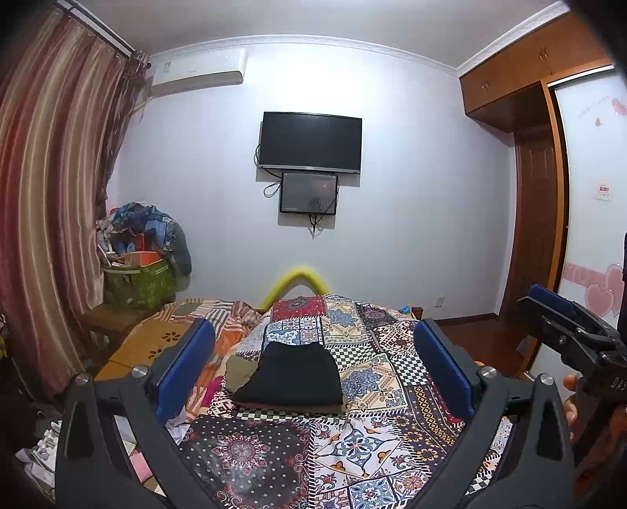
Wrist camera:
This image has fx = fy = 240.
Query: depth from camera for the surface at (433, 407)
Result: About 46.3 centimetres.
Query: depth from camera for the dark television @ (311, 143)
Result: About 158.4 centimetres.
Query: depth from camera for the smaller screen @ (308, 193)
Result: About 164.5 centimetres.
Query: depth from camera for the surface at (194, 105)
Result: About 150.9 centimetres.
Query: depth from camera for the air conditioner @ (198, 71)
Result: About 133.4 centimetres.
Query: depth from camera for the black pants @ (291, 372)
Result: About 56.9 centimetres.
